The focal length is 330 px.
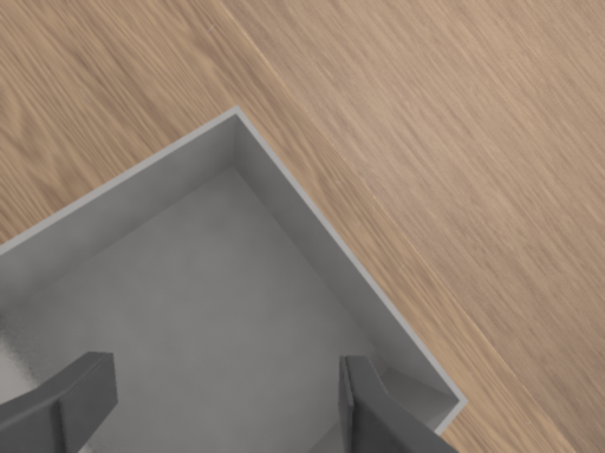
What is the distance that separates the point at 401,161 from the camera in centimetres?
137.8

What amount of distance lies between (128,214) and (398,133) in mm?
1348

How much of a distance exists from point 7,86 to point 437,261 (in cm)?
134.6

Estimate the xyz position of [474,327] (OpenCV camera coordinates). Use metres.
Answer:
(0.152, 0.089, 0.296)

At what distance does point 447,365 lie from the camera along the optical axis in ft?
0.931

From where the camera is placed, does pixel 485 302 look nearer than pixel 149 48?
No

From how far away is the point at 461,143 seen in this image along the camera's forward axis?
4.795ft

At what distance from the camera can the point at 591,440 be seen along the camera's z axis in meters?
1.342

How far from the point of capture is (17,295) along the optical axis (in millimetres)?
205

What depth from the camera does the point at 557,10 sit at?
5.749 ft

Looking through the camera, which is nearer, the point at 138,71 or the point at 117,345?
the point at 117,345

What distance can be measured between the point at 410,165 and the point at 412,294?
3.909 ft

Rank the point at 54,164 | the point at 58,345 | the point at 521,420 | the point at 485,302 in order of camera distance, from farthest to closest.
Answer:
the point at 485,302 > the point at 521,420 > the point at 54,164 > the point at 58,345

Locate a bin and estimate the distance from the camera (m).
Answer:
(208, 306), 0.247 m

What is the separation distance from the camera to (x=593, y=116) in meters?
1.673

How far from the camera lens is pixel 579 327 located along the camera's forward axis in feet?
4.683

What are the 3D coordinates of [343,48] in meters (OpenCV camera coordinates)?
(0.172, -0.751, 1.412)

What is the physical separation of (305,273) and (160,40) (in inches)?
8.96
